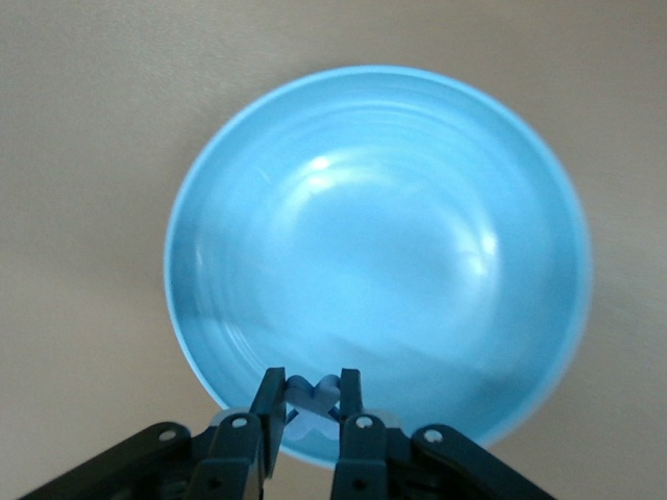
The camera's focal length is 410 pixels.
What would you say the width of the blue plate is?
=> 7.8 inches
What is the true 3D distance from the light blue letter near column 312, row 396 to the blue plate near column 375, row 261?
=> 3.3 inches
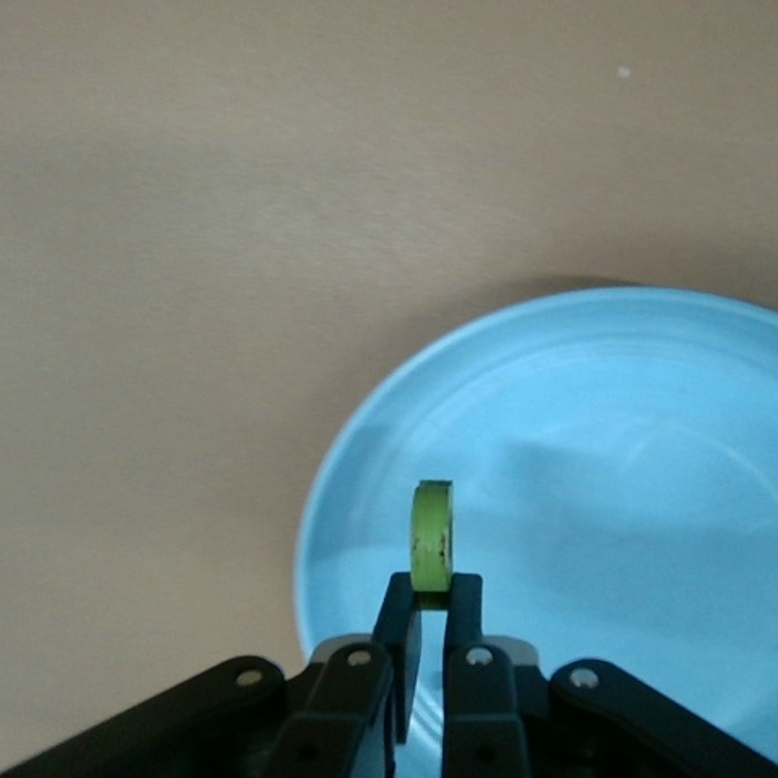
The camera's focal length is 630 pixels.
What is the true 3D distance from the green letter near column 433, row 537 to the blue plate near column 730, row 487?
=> 3.8 inches
